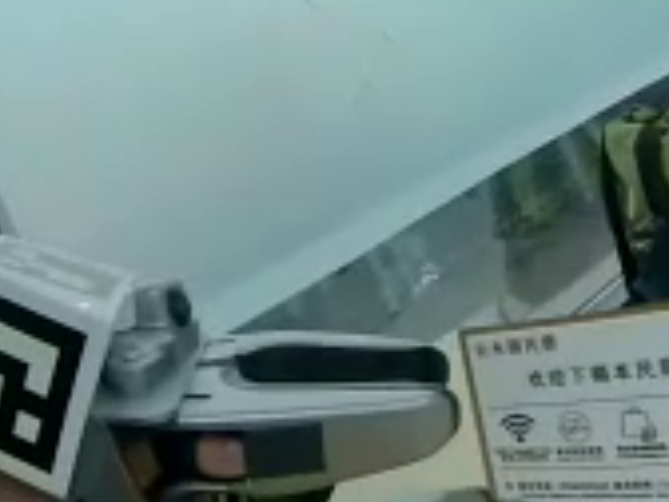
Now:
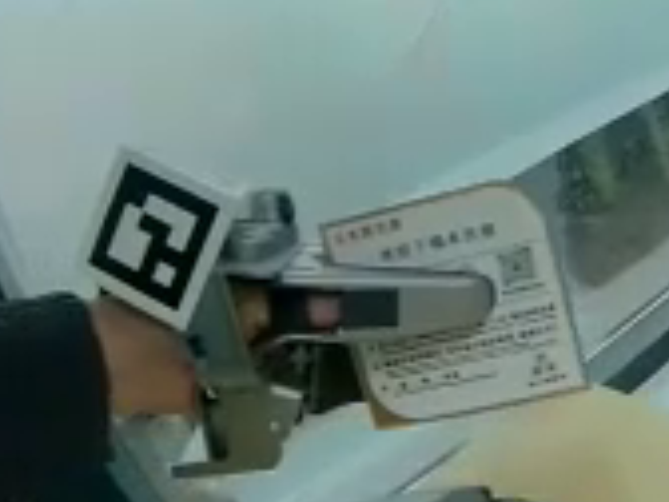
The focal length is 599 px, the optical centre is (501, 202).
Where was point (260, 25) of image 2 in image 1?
[229, 84]
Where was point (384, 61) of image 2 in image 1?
[331, 110]
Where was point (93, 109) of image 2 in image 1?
[96, 156]
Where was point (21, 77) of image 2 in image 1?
[37, 130]
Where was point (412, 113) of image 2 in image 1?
[356, 151]
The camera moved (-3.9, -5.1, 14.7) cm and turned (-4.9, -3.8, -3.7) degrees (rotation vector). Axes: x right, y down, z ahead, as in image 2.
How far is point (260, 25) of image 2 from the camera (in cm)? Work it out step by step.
In image 1: (229, 84)
Lens distortion: too large to triangulate
Depth by eye: about 60.7 cm
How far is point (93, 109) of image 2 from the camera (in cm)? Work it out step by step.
In image 1: (96, 156)
Lens distortion: too large to triangulate
Depth by eye: about 51.6 cm
